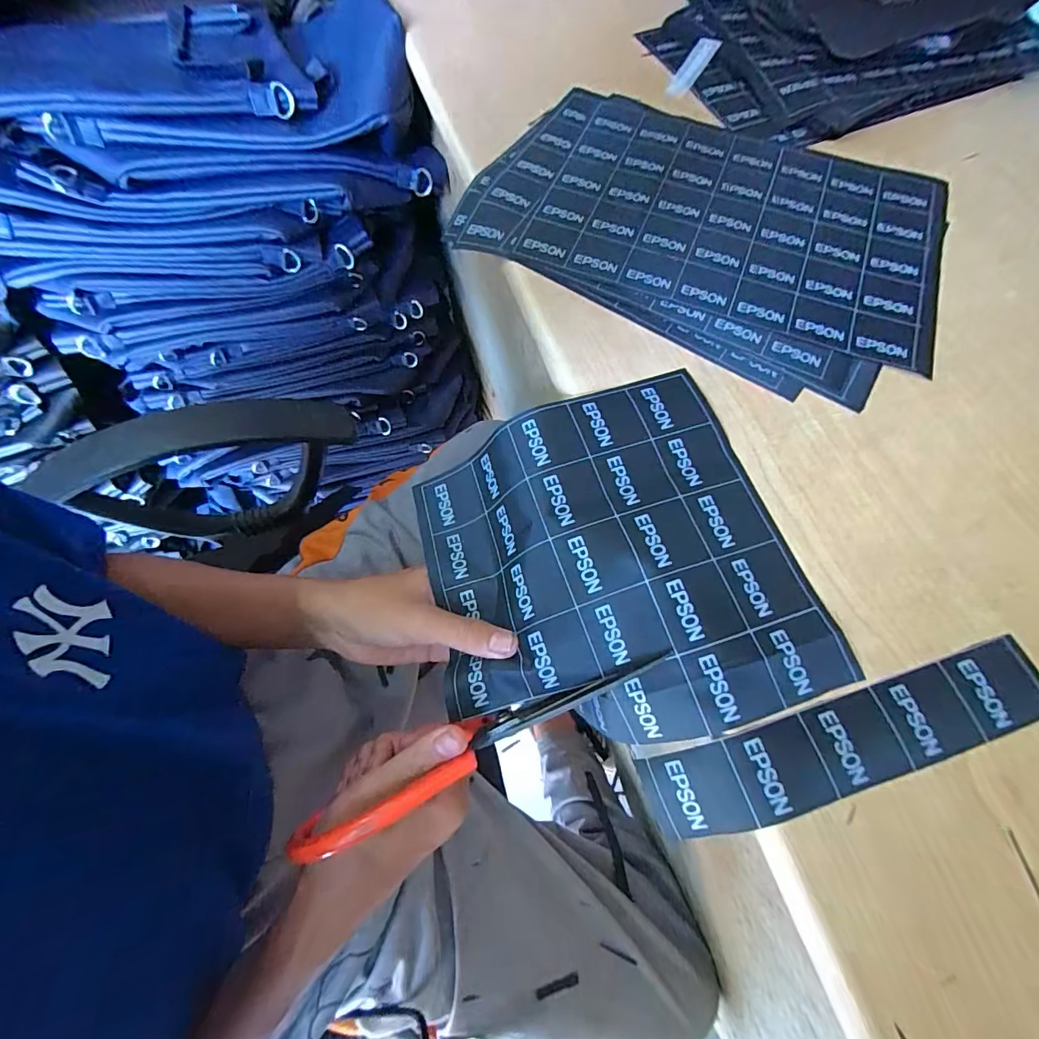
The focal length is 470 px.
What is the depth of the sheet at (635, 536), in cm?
27.8
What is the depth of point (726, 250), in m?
0.36
